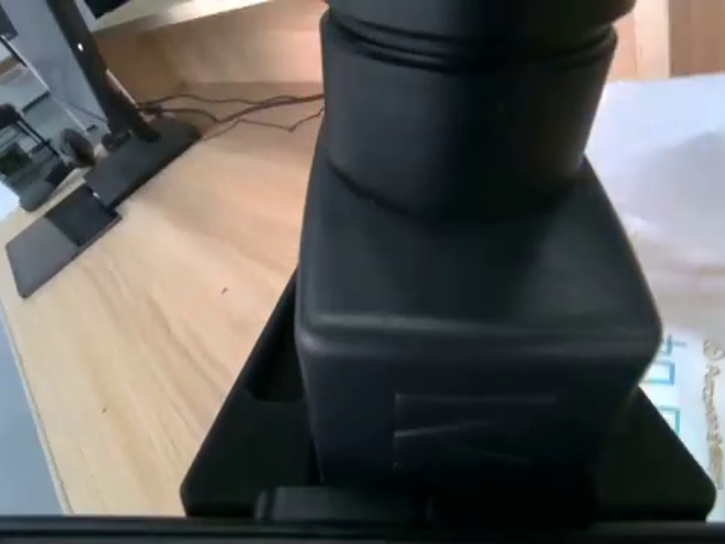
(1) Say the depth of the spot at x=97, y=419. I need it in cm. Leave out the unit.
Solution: 37.4
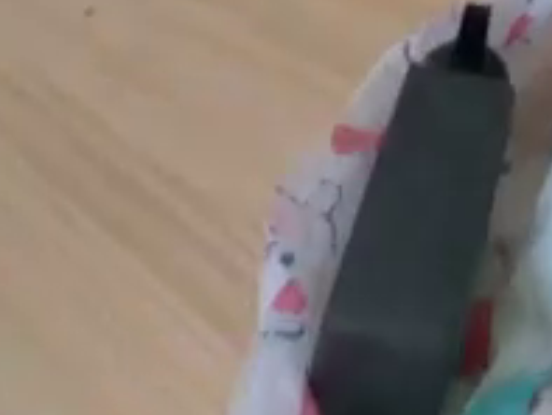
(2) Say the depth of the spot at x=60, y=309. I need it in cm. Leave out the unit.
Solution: 32.1
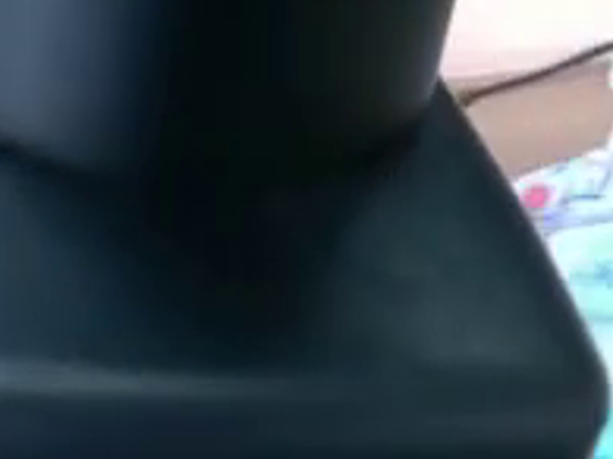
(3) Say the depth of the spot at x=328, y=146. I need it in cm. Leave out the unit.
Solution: 6.4
